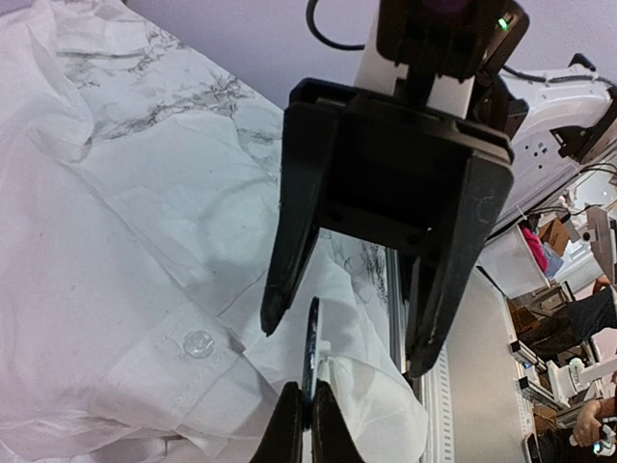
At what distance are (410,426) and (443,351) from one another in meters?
0.305

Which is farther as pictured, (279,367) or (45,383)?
(279,367)

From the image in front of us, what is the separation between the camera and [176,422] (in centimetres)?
15.7

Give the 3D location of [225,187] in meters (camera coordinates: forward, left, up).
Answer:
(0.365, 0.092, 0.045)

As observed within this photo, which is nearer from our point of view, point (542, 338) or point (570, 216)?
point (570, 216)

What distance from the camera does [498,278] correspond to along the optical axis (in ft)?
2.845

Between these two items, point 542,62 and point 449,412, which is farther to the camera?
point 542,62

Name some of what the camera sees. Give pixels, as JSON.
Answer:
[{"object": "brooch", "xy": [310, 352]}]

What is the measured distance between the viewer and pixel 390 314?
1.430ft

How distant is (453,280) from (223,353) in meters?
0.161

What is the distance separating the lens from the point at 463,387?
1.559ft

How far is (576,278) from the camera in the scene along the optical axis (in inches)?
111.15

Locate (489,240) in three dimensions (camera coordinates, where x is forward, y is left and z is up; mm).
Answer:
(795, -495, -37)

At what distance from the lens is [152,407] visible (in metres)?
0.154

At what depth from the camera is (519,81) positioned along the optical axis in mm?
231

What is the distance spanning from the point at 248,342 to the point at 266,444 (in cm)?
17.4

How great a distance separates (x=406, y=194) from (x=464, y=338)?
1.839 feet

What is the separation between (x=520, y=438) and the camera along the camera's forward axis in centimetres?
50.7
